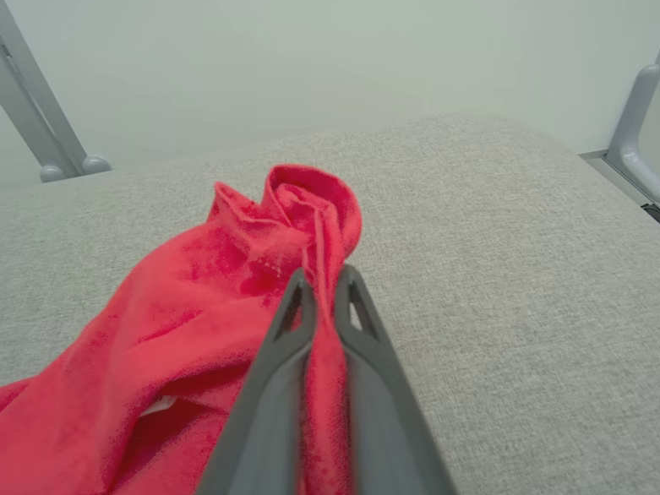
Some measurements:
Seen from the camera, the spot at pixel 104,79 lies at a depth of 57.7 cm.
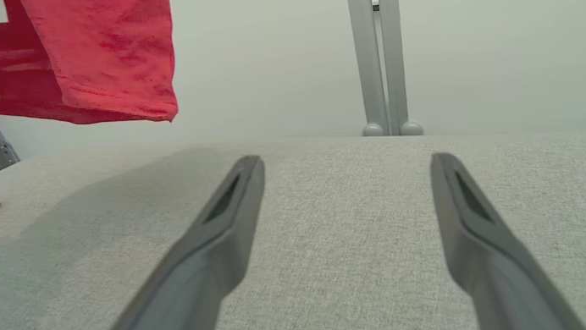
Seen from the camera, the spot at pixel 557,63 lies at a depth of 58.4 cm.
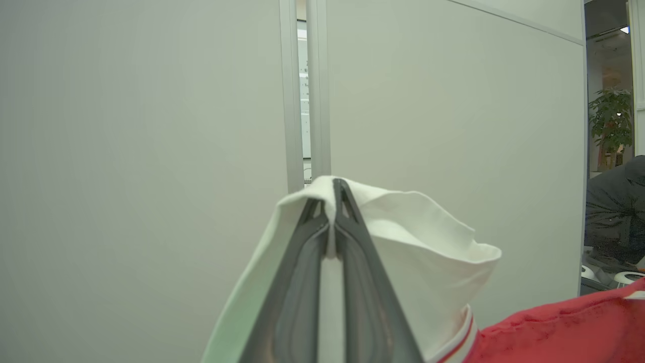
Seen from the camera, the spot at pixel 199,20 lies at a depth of 40.1 cm.
